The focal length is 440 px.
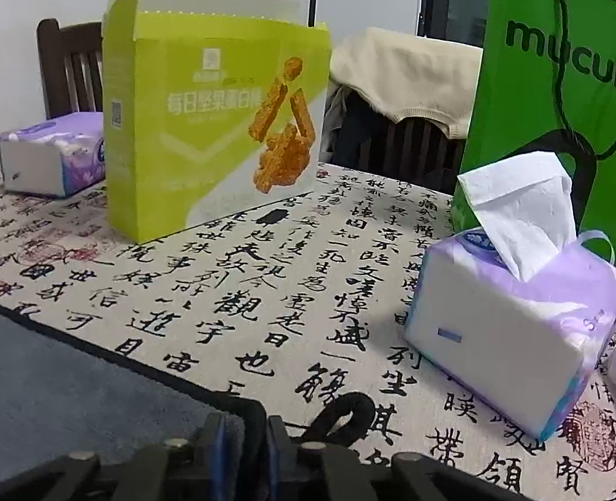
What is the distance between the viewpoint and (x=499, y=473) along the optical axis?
0.165m

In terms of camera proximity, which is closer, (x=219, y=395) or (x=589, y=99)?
(x=219, y=395)

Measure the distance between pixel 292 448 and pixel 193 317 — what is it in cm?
15.6

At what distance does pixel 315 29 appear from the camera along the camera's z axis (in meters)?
0.374

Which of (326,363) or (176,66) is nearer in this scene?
(326,363)

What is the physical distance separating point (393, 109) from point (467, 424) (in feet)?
3.601

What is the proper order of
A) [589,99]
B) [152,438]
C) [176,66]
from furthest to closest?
[589,99]
[176,66]
[152,438]

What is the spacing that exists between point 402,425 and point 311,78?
0.320 metres

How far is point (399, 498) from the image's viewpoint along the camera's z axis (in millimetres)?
74

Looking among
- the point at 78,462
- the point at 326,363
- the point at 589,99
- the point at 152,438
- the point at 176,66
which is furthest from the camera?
the point at 589,99

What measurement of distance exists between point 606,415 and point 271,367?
205 millimetres

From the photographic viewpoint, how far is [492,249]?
0.699 feet

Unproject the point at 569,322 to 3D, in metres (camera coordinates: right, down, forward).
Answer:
(0.120, 0.027, 0.171)

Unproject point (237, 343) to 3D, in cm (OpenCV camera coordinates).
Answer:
(-3.7, 4.9, 22.5)

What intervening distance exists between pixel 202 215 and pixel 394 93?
967 millimetres

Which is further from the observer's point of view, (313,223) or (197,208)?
(313,223)

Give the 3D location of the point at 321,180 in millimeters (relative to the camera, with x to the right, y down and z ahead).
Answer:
(17, -82, 509)

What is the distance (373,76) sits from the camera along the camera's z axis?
1.148 meters

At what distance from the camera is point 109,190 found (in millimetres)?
319

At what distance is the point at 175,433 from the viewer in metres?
0.154

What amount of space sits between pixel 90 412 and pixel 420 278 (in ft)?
0.569

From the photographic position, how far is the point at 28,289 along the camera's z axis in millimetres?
243

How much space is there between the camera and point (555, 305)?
0.179m
